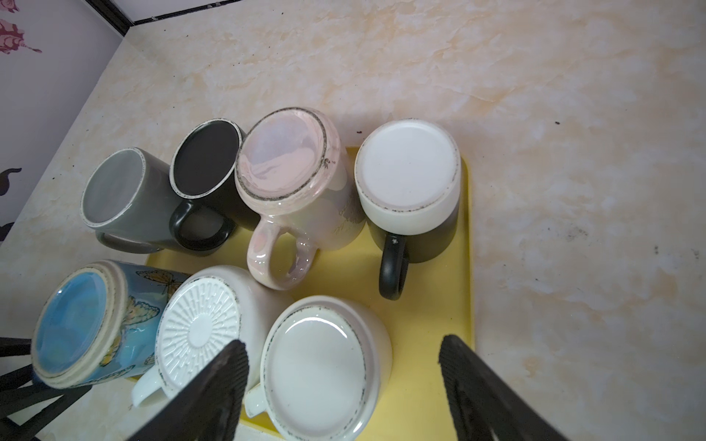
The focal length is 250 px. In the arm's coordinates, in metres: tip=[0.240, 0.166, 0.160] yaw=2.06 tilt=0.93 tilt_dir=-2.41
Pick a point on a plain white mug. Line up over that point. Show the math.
Plain white mug: pixel (317, 366)
Going straight down, the gripper lands at: (373, 341)
Gap right in the picture ≈ -0.036 m
Gap up in the picture ≈ -0.014 m
Picture right, in the arm's axes = (cos(yaw), sin(yaw)) = (cos(2.06), sin(2.06)) = (-0.470, 0.883)
Picture up, in the arm's axes = (-sin(yaw), cos(yaw)) = (-0.883, -0.470)
Move = gap right × picture right + gap up × picture up = -0.036 × (-0.470, 0.883) + (-0.014) × (-0.883, -0.470) = (0.029, -0.025) m
New position = tip + move = (0.240, 0.166) + (0.029, -0.025) = (0.269, 0.141) m
Length of the move = √(0.029² + (-0.025)²) = 0.038 m
Lined up to begin with (within 0.02 m)? 0.038 ≥ 0.02, so no
